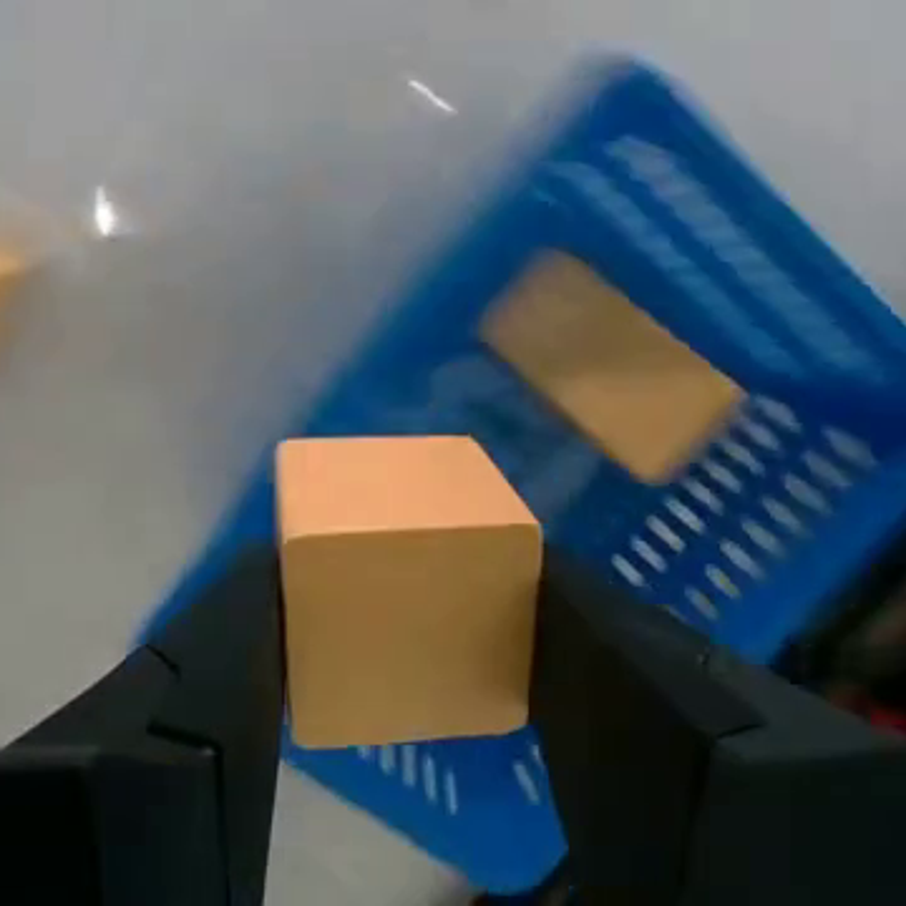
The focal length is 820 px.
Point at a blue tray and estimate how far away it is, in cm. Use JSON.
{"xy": [776, 328], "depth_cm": 18.5}
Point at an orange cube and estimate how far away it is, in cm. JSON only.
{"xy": [401, 587], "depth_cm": 9.8}
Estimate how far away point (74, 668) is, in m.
0.239
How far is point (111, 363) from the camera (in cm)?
21.3
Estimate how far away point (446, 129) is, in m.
0.199
